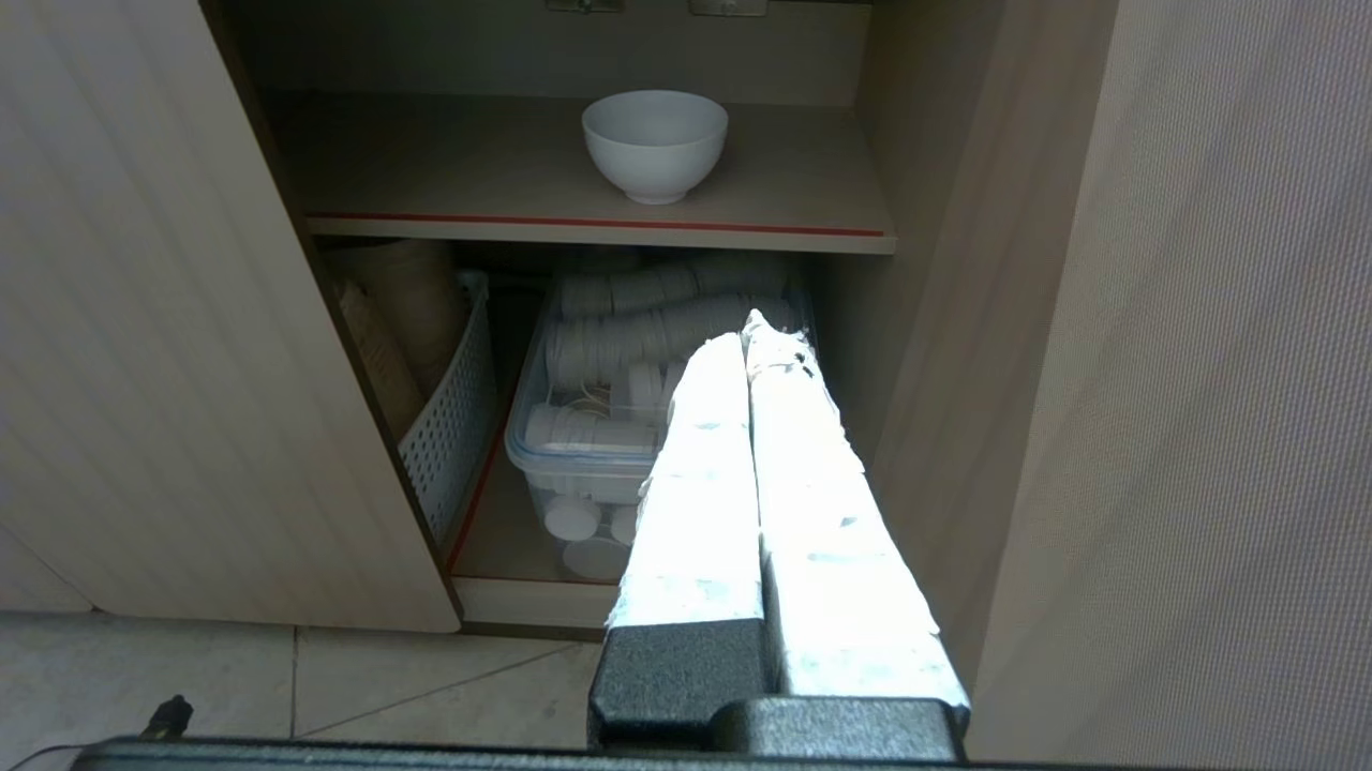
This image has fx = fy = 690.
I'm about to grab the white bowl at (655, 130). How wide is it in mm?
=> 102 mm
Based on this photo, what's the distance between the white bowl at (655, 130) and the perforated white basket at (445, 437) in mm?
=> 406 mm
What is the depth value of the perforated white basket at (445, 437) in mm?
=> 768 mm
